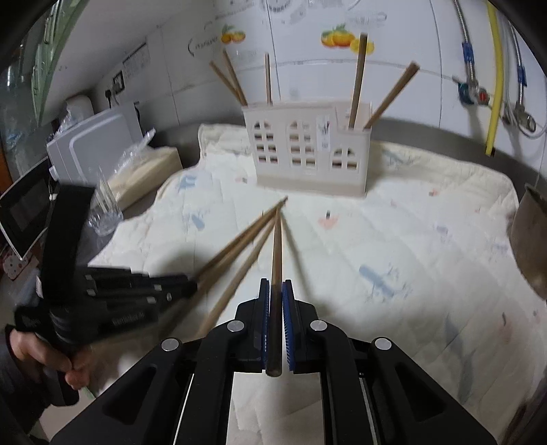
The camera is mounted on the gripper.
Question: What is the distance between the camera and pixel 247,327 (cm)?
Answer: 8.0 cm

Question: Depth to pixel 169,236, please. I need it in cm.
Answer: 28.4 cm

Question: Depth check: is pixel 114,344 in front of pixel 103,209 from the camera's point of view?
Answer: Yes

Question: Pixel 360,103 is how far from the camera (cm)?
Answer: 25.2 cm

Question: Tell me the distance from the viewpoint to pixel 232,296. I need it in cm.
Answer: 19.5 cm

